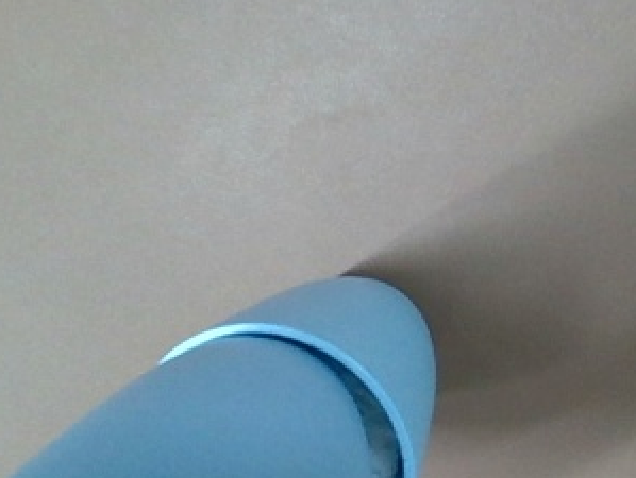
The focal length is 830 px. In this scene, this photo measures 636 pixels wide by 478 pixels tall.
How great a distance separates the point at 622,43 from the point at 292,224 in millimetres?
133

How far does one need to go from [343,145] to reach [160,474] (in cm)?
19.0

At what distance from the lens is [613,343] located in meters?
0.29

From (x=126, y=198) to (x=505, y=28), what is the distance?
0.515 ft

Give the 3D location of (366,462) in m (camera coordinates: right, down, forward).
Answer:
(0.011, 0.052, 0.187)

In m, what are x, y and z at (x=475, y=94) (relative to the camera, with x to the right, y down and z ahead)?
(0.055, -0.050, 0.286)

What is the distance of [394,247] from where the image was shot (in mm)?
305

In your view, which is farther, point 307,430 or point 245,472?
point 307,430

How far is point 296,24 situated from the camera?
0.30 meters

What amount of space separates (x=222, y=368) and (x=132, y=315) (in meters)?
0.17

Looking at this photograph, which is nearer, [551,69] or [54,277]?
[551,69]

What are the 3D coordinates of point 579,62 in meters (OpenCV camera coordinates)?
(0.088, -0.059, 0.274)

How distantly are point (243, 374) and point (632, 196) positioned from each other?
16.6 centimetres

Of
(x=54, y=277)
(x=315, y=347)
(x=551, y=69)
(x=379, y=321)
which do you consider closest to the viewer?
(x=315, y=347)

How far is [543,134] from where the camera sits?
282 mm

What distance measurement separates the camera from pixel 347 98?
11.79 inches

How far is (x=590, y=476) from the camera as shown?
0.30 metres

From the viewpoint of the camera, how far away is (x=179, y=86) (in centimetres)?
31.7

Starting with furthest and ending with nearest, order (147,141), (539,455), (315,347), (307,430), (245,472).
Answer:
(147,141), (539,455), (315,347), (307,430), (245,472)

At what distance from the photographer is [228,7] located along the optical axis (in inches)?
12.05

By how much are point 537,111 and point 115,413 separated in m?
0.18

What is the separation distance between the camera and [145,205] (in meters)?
0.33

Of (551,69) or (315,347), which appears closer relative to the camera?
(315,347)
